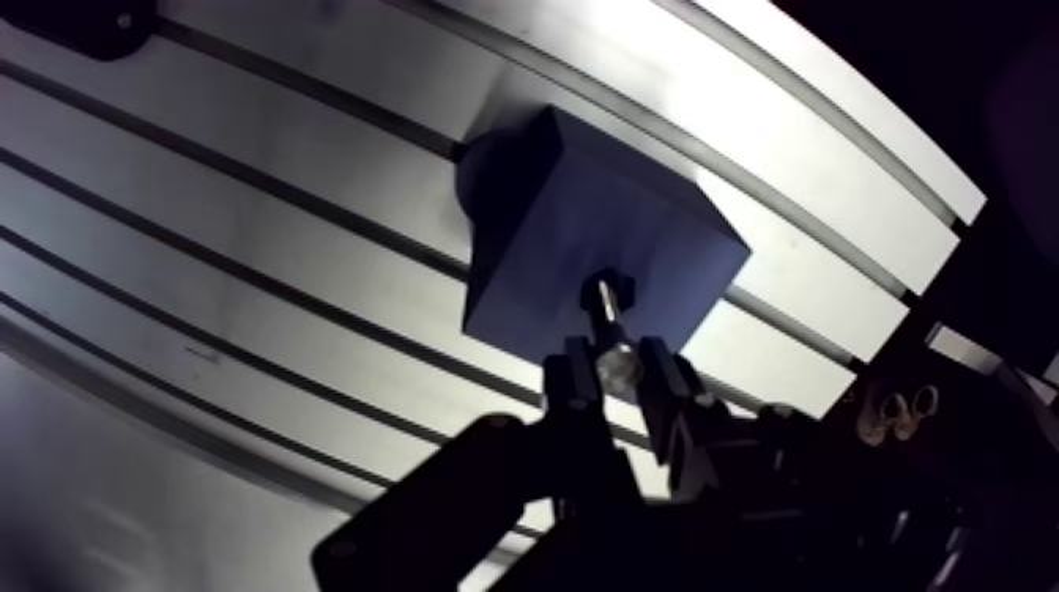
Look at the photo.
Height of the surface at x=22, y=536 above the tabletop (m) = 0.018
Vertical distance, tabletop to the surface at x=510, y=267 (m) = 0.071
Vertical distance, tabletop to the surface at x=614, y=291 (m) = 0.075
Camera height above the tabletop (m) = 0.246
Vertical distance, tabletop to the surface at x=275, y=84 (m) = 0.000
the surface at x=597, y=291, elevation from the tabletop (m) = 0.077
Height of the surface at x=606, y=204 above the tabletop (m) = 0.070
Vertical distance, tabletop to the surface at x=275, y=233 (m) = 0.000
